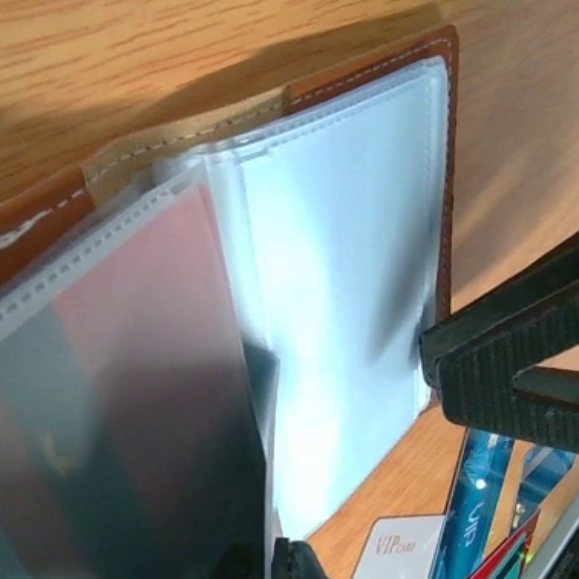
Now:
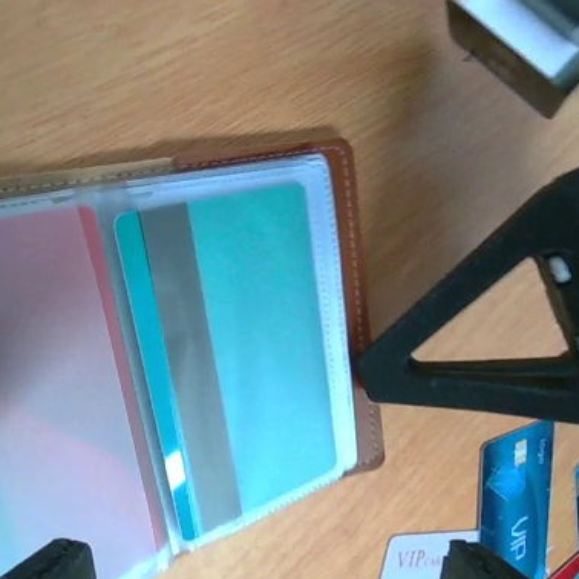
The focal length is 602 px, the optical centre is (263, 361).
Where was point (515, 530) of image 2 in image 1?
[472, 516]
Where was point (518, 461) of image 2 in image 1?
[491, 444]
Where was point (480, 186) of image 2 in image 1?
[537, 127]
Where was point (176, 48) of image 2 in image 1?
out of view
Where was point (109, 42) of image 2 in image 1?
out of view
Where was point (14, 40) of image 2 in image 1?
out of view
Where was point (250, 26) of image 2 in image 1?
out of view
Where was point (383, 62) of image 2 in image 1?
out of view
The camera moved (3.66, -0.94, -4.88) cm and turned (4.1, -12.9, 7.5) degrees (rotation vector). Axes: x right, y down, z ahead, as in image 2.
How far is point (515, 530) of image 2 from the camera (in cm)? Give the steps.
In image 1: (472, 516)
Lens distortion: small
With the camera's turn undone = (472, 516) rotated by (-4.1, 12.9, -7.5) degrees = (672, 542)
Shift in x = 672 - 515 = 157 px
Pixels from centre = 672 - 263 = 409 px
Depth = (focal length × move right - pixels from centre × move ahead) / shift = (602 × 3.66 - 409 × (-4.88)) / 157 = (2203.32 - (-1995.92)) / 157 = 4199.24 / 157 = 26.7 cm
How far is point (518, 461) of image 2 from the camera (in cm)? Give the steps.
In image 1: (491, 444)
Lens distortion: small
With the camera's turn undone = (491, 444) rotated by (-4.1, 12.9, -7.5) degrees = (681, 457)
Shift in x = 681 - 518 = 163 px
Pixels from centre = 681 - 263 = 418 px
Depth = (focal length × move right - pixels from centre × move ahead) / shift = (602 × 3.66 - 418 × (-4.88)) / 163 = (2203.32 - (-2039.84)) / 163 = 4243.16 / 163 = 26.0 cm
